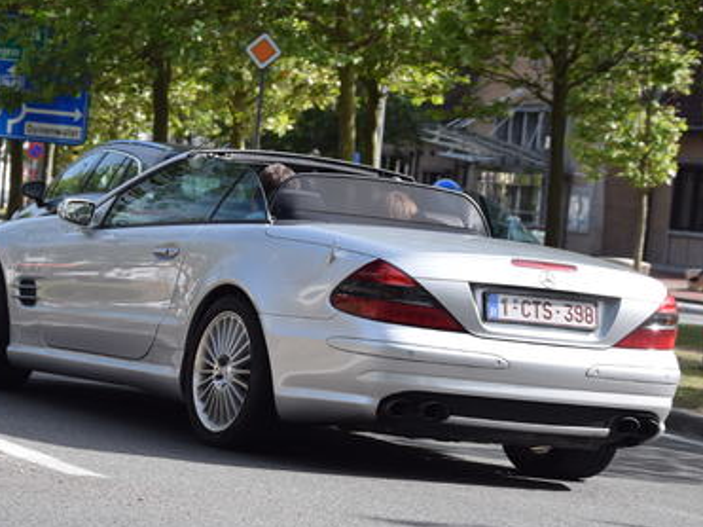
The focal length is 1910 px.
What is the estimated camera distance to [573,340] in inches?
337

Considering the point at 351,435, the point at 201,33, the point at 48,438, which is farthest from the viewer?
the point at 201,33

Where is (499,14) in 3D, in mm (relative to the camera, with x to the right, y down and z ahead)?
(1490, -2513, 19255)

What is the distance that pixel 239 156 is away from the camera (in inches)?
386

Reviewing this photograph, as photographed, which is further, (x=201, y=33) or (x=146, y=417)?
(x=201, y=33)

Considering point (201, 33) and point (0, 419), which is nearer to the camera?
point (0, 419)

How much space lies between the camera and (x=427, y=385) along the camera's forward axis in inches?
324

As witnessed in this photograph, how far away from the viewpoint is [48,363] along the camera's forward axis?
33.9 ft

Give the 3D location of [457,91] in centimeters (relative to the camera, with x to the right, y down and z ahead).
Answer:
(431, -696, 7750)

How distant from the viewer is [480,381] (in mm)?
8311

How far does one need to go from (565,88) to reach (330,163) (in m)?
16.8

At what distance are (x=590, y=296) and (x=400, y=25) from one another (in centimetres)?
1569

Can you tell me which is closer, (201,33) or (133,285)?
(133,285)

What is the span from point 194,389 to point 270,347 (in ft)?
2.52

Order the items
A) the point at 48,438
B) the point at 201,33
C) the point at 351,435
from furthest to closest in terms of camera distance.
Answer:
the point at 201,33 → the point at 351,435 → the point at 48,438

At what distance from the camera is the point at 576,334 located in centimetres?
858

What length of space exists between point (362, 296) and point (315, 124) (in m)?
67.8

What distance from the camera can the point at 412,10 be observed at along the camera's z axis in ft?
79.4

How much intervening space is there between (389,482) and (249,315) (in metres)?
0.99

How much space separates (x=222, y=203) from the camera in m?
9.45

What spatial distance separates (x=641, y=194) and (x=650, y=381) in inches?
1608

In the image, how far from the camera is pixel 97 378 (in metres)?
10.0

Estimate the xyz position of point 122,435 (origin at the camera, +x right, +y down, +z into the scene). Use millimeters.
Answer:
(-1128, 844, 9360)
